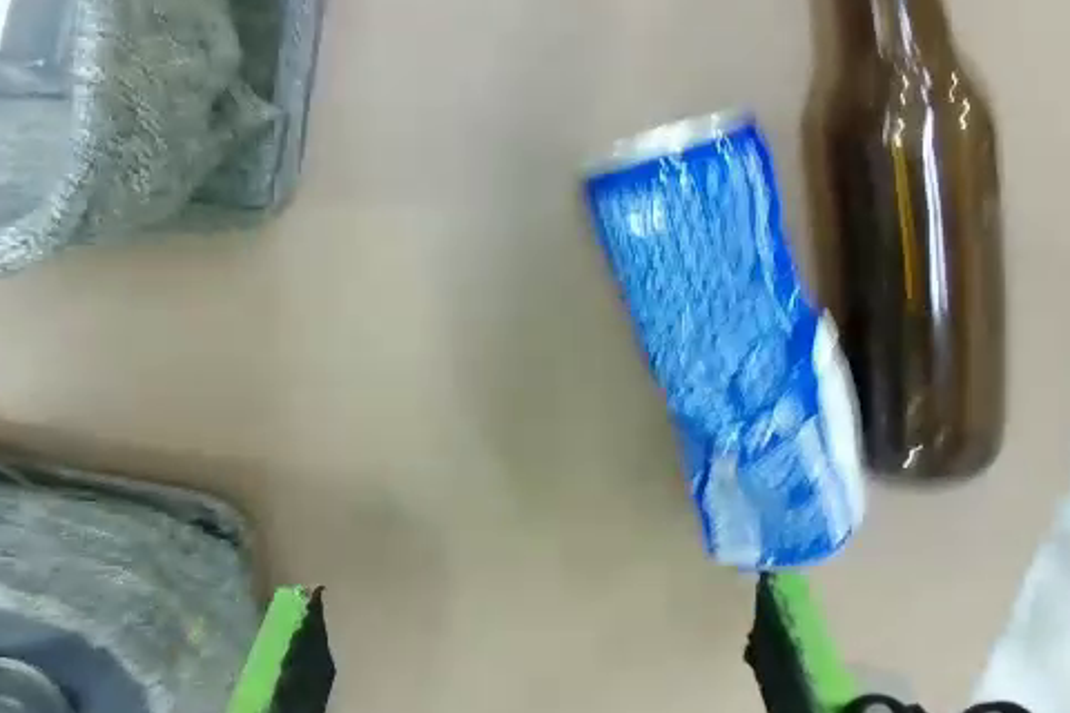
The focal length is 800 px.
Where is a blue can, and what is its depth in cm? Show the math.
Position in the image: (730, 344)
Edge pixels: (651, 375), (824, 315)
Size in the image = sqrt((824 - 651)^2 + (375 - 315)^2) = 183 px
Real size: about 5.1 cm
Depth = focal length * real size / size in the image = 800 * 5.1 / 183 = 22.3 cm
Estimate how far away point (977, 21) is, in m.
0.23
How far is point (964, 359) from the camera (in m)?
0.21
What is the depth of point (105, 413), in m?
0.25
